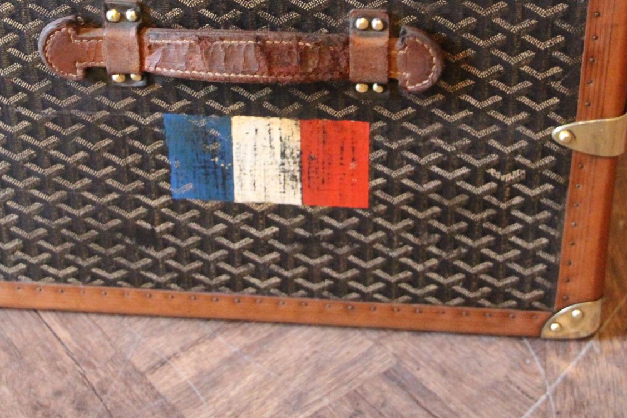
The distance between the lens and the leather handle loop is 45 inches.
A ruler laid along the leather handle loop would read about 10 inches.
